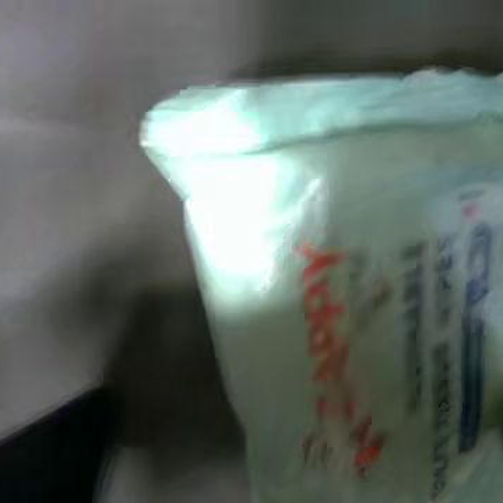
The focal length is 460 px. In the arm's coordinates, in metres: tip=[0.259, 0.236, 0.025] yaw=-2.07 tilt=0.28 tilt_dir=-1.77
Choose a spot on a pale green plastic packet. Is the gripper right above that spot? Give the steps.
Pale green plastic packet: at (389, 280)
Where the gripper would land: (303, 412)
Error right in the picture ≈ 0.010 m
Error up in the picture ≈ 0.035 m
Picture right, in the arm's axes = (cos(yaw), sin(yaw)) = (cos(-2.07), sin(-2.07)) = (-0.479, -0.878)
Picture up, in the arm's axes = (-sin(yaw), cos(yaw)) = (0.878, -0.479)
Move = error right × picture right + error up × picture up = 0.010 × (-0.479, -0.878) + 0.035 × (0.878, -0.479) = (0.026, -0.026) m
Target = tip + move = (0.259, 0.236) + (0.026, -0.026) = (0.285, 0.210) m
Length of the move = √(0.026² + (-0.026)²) = 0.037 m
Lined up (within 0.02 m)? 0.037 ≥ 0.02, so no
